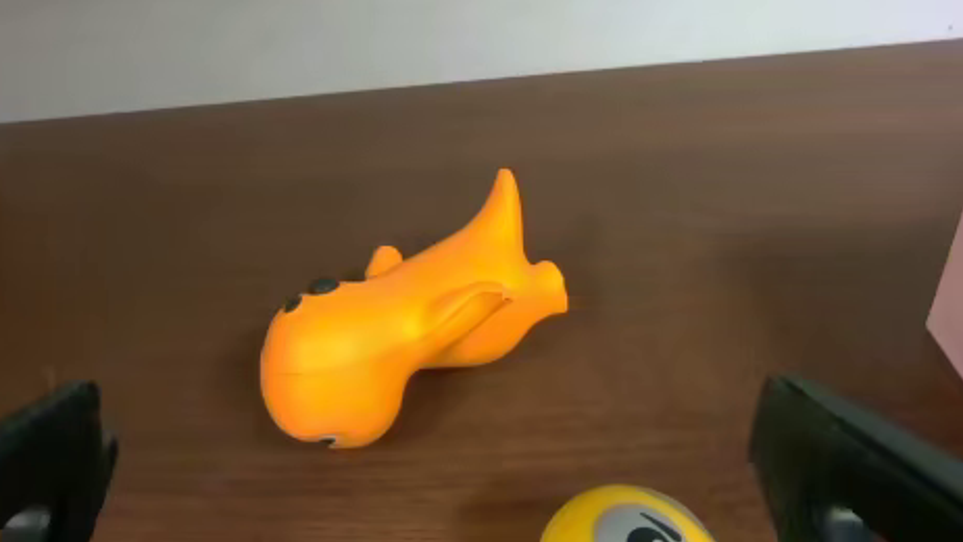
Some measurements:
| required lateral move for the orange animal toy | left |
| the orange animal toy approach-axis distance ahead of gripper (millimeters) | 149 |
